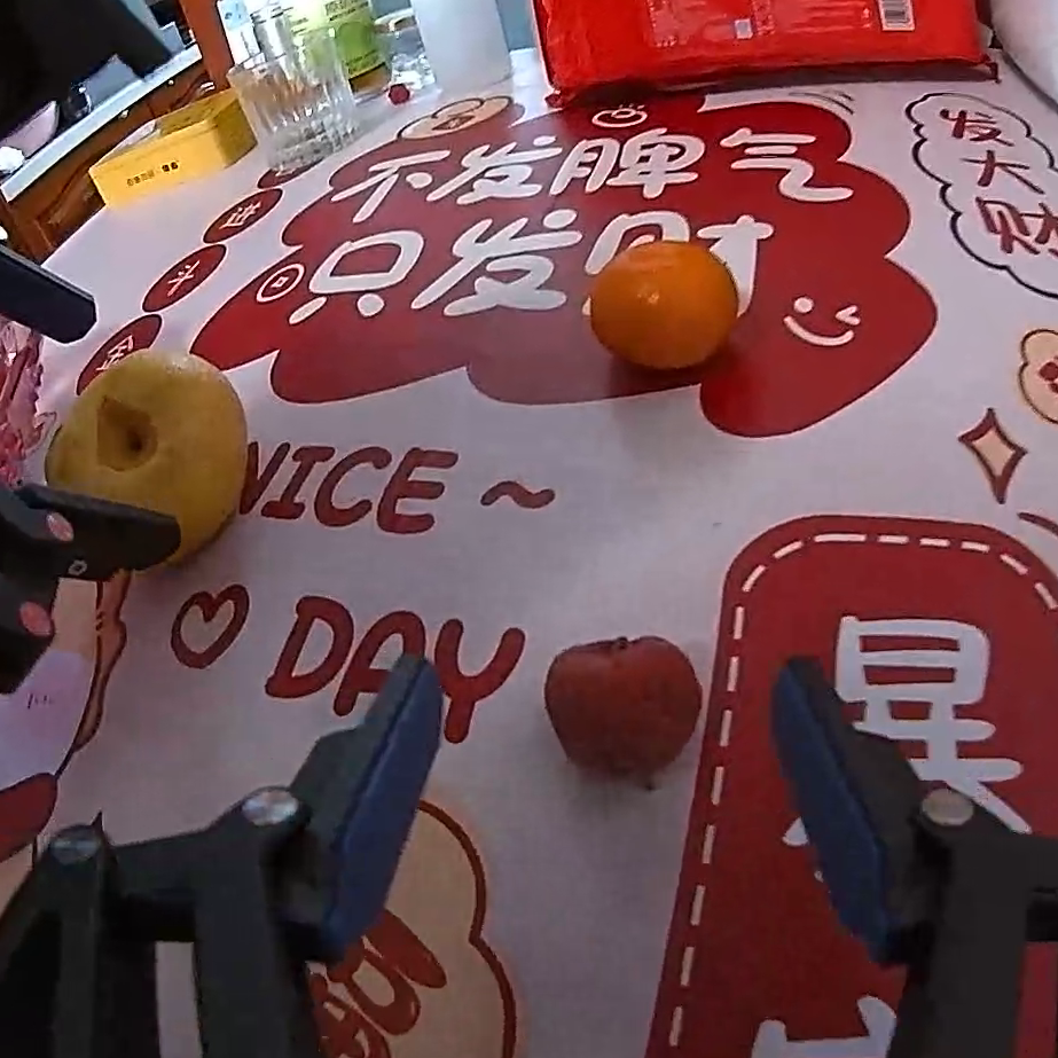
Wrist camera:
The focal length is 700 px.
Question: If x were measured leftward from the right edge, which of the apple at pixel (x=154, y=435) and the image centre would have the higher x, the centre or the object?
Answer: The object.

Question: Listing them left to right as the camera sees them, which should I name first, the apple or the tangerine at pixel (x=663, y=305)?
Answer: The apple.

